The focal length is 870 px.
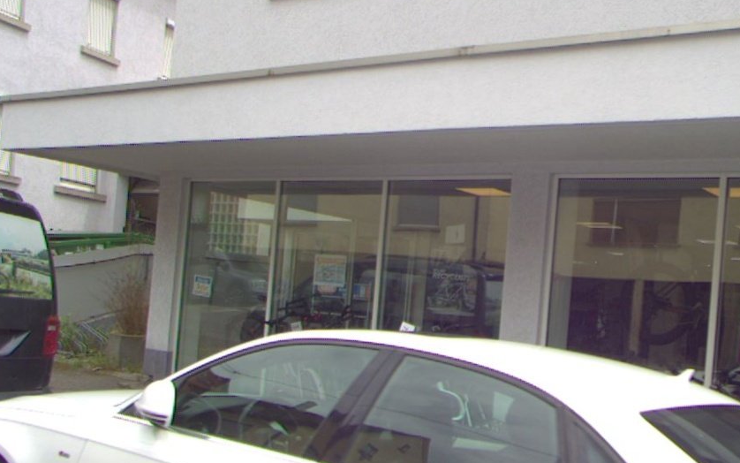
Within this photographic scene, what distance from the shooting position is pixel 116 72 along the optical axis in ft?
70.5

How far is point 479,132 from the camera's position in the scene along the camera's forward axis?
597 cm

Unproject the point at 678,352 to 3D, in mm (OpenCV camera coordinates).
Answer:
(4318, 1629, 11647)

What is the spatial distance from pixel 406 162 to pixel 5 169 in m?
13.4

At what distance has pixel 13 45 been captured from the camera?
19049 millimetres

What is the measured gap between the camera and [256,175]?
9515 mm

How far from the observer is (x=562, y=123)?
550cm

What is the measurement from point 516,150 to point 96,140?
4.19 metres

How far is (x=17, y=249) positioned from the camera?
6444mm

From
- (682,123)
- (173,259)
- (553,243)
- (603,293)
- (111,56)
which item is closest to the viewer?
(682,123)

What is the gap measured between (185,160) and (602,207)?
16.2 ft

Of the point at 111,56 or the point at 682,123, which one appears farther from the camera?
the point at 111,56

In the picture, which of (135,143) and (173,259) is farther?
(173,259)

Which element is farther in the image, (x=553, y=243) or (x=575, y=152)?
(x=553, y=243)

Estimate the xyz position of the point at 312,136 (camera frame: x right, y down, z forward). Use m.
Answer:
(-0.42, -0.69, 6.94)

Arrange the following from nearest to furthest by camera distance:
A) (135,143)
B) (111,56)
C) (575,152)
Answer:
(575,152) → (135,143) → (111,56)

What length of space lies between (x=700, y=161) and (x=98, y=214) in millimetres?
17061

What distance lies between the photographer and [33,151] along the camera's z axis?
31.5 feet

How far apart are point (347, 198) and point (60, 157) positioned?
362 cm

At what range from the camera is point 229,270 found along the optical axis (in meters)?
16.0

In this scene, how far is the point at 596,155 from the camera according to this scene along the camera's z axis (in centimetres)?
645

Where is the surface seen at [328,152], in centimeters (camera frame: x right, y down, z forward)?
(-32, -65, 779)

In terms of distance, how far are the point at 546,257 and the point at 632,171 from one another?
1.00m
